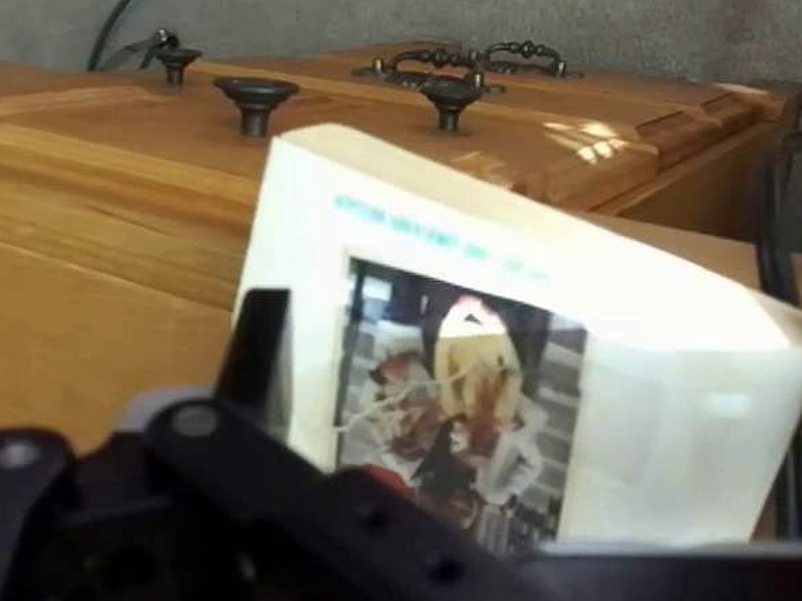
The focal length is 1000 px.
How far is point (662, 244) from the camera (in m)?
0.293
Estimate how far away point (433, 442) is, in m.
0.181
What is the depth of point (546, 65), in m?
0.797
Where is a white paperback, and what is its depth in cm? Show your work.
Position in the image: (539, 372)
Endpoints: (243, 267), (772, 479)
Span in the image = √((772 - 243)² + (479 - 267)²) = 570 px
Actual span ≈ 10.2 cm
Depth = focal length × actual span / span in the image = 1000 × 10.2 / 570 = 17.9 cm
